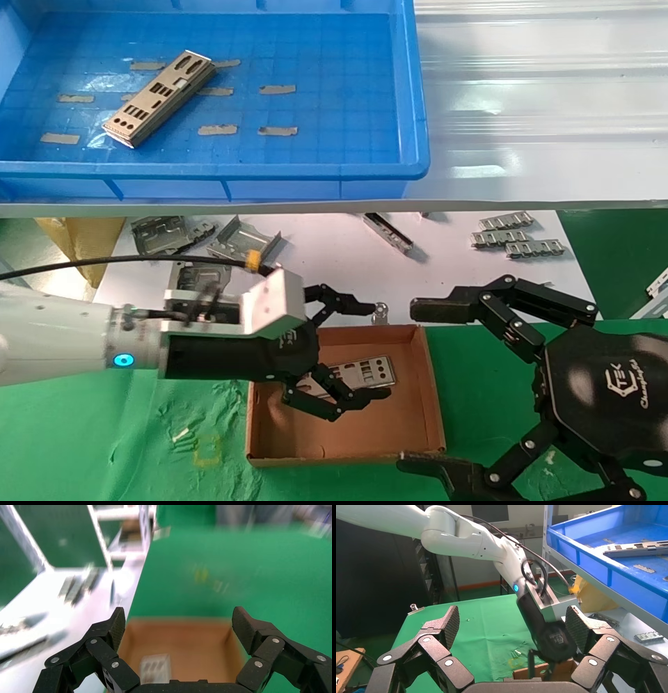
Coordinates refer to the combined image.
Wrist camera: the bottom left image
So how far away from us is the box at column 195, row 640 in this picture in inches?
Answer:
12.0
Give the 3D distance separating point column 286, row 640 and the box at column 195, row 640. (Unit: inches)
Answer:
8.1
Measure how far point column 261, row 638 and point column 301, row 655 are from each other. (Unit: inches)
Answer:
0.9
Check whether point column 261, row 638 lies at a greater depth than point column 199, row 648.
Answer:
No
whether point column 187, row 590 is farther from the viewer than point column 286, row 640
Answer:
Yes
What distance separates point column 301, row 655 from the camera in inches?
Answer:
3.7
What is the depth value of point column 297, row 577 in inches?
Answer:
16.7
